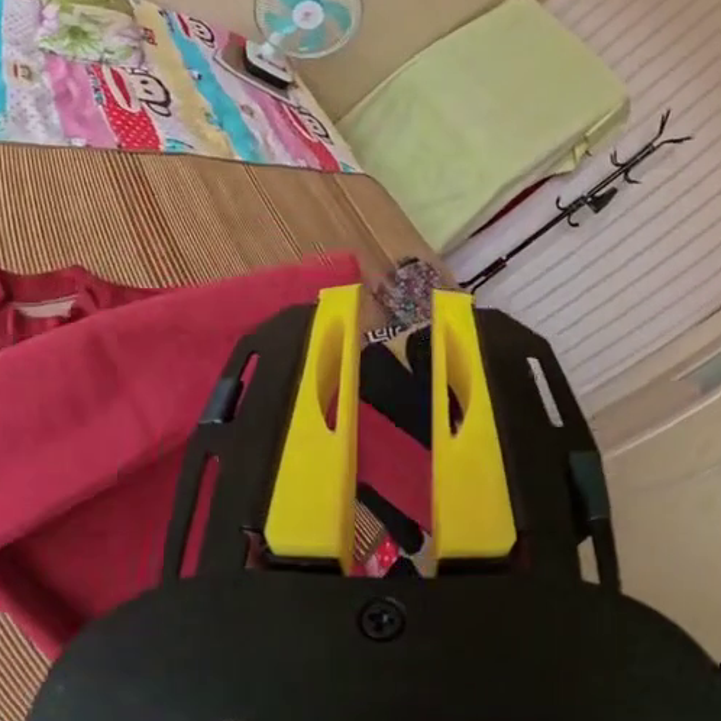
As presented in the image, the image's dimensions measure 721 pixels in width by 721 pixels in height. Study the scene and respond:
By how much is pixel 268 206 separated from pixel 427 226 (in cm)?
136.8

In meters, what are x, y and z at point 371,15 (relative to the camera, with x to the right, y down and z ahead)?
(0.015, -1.567, 1.447)

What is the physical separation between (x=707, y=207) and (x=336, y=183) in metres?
2.281

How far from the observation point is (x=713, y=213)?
5.823ft

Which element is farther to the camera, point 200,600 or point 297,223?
point 297,223

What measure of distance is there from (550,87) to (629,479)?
6.325 ft

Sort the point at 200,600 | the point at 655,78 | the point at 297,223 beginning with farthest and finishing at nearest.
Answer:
the point at 655,78, the point at 297,223, the point at 200,600

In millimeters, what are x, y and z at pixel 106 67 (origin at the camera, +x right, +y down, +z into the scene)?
(-613, -644, 686)

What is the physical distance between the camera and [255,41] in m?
1.247

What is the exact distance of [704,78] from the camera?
1524 mm

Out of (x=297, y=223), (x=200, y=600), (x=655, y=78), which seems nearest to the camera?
(x=200, y=600)

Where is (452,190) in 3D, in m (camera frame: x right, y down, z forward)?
(0.476, -0.882, 1.975)

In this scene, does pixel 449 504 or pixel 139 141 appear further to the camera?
pixel 139 141

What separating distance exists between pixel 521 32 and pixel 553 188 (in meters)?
0.945

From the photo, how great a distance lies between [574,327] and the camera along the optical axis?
95.26 inches

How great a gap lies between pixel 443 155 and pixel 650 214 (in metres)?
1.341

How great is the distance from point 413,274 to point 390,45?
1502 millimetres

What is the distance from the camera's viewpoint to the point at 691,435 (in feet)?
4.159

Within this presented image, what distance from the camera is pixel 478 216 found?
2.028 meters

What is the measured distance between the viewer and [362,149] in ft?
6.929

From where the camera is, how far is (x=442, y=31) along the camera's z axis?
5.752 ft

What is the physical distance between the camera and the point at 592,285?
2.272 metres
